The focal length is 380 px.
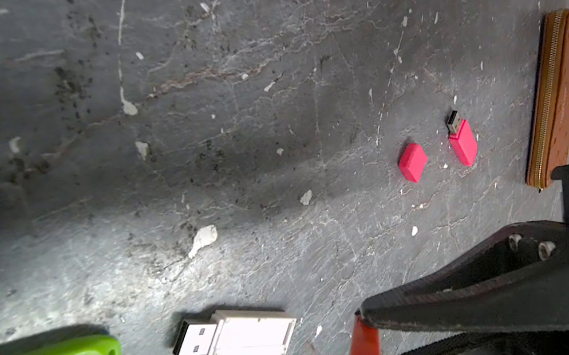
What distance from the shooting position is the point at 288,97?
0.168 m

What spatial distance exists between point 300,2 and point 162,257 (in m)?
0.107

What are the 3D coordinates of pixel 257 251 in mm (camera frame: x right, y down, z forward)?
(-10, 30, 171)

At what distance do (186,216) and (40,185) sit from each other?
4.3 centimetres

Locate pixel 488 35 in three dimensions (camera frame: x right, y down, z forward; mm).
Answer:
(168, -110, 290)

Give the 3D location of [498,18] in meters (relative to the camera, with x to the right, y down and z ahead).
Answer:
(0.181, -0.128, 0.297)

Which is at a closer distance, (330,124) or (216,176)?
(216,176)

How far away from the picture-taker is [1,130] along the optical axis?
0.367ft

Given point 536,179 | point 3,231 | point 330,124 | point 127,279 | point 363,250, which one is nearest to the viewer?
point 3,231

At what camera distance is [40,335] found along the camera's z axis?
0.125 metres

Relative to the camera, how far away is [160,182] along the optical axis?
13.9 centimetres

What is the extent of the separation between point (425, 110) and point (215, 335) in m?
0.178

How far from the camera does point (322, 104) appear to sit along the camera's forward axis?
0.595 feet

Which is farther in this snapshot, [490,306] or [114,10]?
[114,10]

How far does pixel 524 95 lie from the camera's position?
375 mm

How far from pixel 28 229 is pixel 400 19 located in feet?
0.616

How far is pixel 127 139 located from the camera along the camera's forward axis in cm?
13.1

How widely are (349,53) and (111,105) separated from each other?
10.8cm

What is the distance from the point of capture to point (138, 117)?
13.1 centimetres

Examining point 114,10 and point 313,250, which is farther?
point 313,250

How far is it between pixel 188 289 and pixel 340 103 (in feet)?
0.338

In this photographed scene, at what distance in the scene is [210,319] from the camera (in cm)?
15.9

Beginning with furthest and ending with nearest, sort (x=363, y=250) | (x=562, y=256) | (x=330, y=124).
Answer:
(x=363, y=250), (x=330, y=124), (x=562, y=256)
